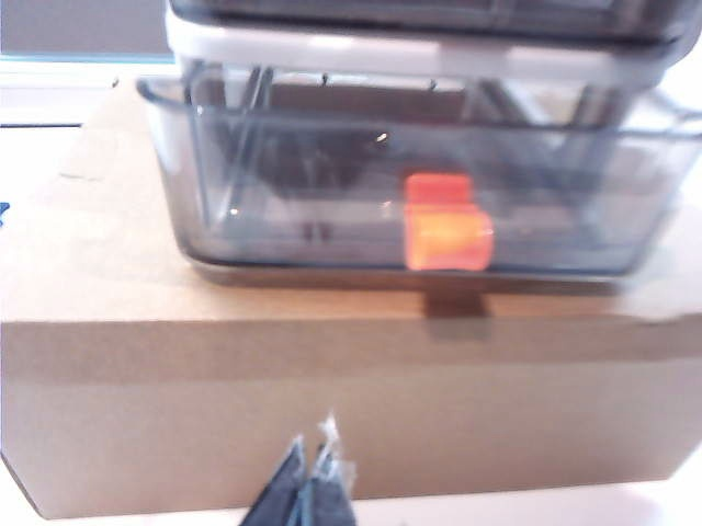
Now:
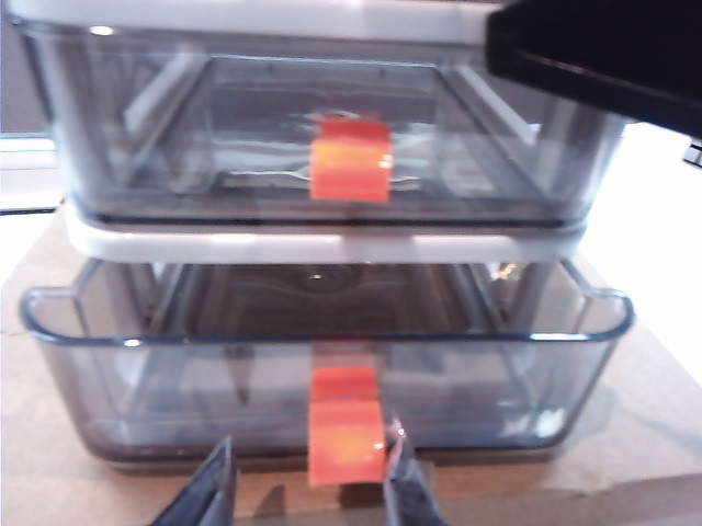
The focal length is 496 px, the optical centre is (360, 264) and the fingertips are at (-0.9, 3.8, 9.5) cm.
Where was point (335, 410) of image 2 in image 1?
[434, 208]
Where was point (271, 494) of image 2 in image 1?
[359, 305]
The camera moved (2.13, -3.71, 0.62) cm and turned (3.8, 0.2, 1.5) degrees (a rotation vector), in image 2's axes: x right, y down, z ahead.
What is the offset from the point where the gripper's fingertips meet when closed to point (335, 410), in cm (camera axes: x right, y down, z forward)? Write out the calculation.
Match in image 1: (434, 208)
Lens distortion: small
Corrected for the turn = (434, 208) rotated by (-3.8, -0.2, -1.5) degrees = (431, 239)
Disparity in y = 239 - 410 = -171 px
Pixels from centre = 239 - 264 = -25 px
Depth = (focal length * move down - pixels from centre * move ahead) / disparity = (496 * (-3.71) - (-25) * 0.62) / (-171) = (-1840.16 - (-15.5)) / (-171) = -1824.66 / (-171) = 10.7 cm
Right of the camera = (x - centre x) * depth / focal length = (335 - 360) * 10.7 / 496 = -0.5 cm
Down from the camera = (y - centre y) * depth / focal length = (410 - 264) * 10.7 / 496 = 3.1 cm
From the fingertips = (right, down, depth) - fingertips = (-0.5, 3.1, 10.7) - (-0.9, 3.8, 9.5) = (0.4, -0.7, 1.2) cm
Is that point where the fingertips would close? maybe
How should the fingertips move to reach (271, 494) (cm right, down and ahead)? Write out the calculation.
Match in image 1: (359, 305)
Lens distortion: small
Corrected for the turn = (359, 305) rotated by (-3.8, -0.2, -1.5) degrees = (359, 338)
Disparity in y = 338 - 494 = -156 px
Pixels from centre = 338 - 264 = 74 px
Depth = (focal length * move down - pixels from centre * move ahead) / disparity = (496 * (-3.71) - 74 * 0.62) / (-156) = (-1840.16 - 45.88) / (-156) = -1886.04 / (-156) = 12.1 cm
Right of the camera = (x - centre x) * depth / focal length = (271 - 360) * 12.1 / 496 = -2.2 cm
Down from the camera = (y - centre y) * depth / focal length = (494 - 264) * 12.1 / 496 = 5.6 cm
From the fingertips = (right, down, depth) - fingertips = (-2.2, 5.6, 12.1) - (-0.9, 3.8, 9.5) = (-1.3, 1.8, 2.6) cm
Is that point where the fingertips would close? no
